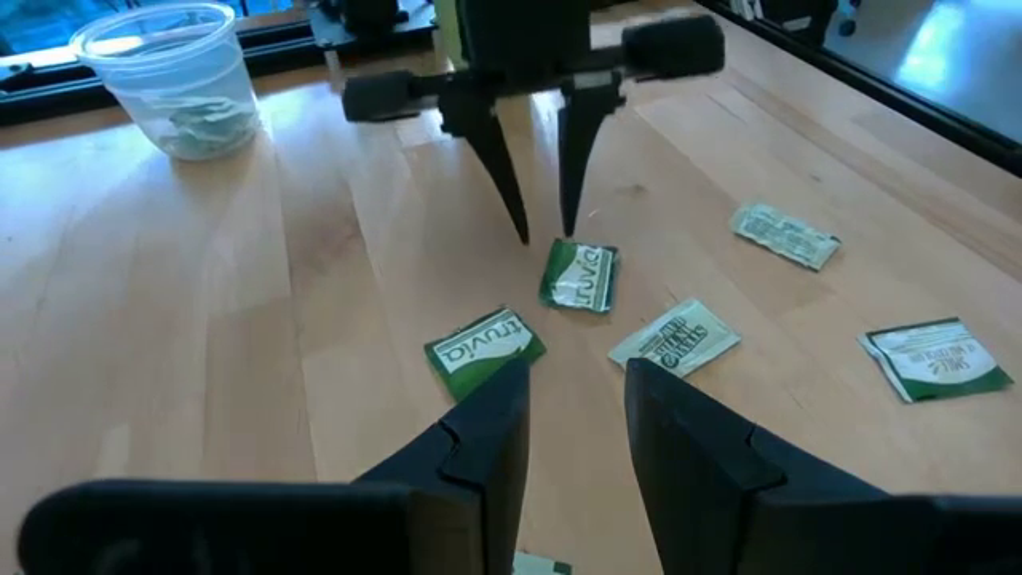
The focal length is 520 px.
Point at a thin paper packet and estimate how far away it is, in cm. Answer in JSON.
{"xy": [760, 224], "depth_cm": 32.4}
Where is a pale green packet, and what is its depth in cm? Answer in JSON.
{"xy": [577, 285], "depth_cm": 29.6}
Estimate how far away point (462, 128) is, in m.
0.259
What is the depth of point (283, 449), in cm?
23.5
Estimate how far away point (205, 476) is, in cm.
22.7
